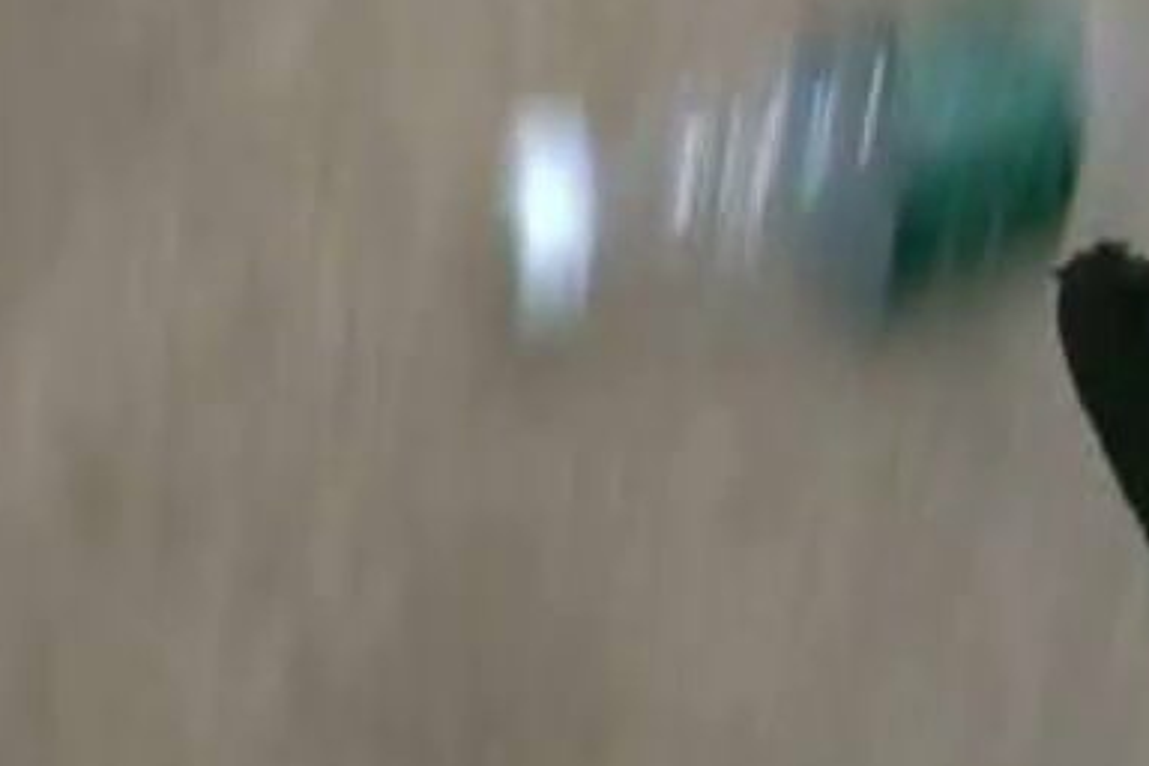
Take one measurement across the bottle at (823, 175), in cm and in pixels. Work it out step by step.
Actual span ≈ 15.0 cm
Opposite edges: (514, 271), (1085, 94)
Apparent span = √((1085 − 514)² + (271 − 94)²) = 598 px
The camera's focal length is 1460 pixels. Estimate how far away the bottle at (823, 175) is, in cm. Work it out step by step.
Depth = focal length × actual span ÷ apparent span = 1460 × 15.0 ÷ 598 = 36.6 cm
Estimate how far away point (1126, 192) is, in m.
0.42
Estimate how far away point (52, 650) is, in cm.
33.0
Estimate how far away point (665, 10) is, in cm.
44.0
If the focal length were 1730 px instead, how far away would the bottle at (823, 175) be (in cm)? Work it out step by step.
Depth = focal length × actual span ÷ apparent span = 1730 × 15.0 ÷ 598 = 43.4 cm
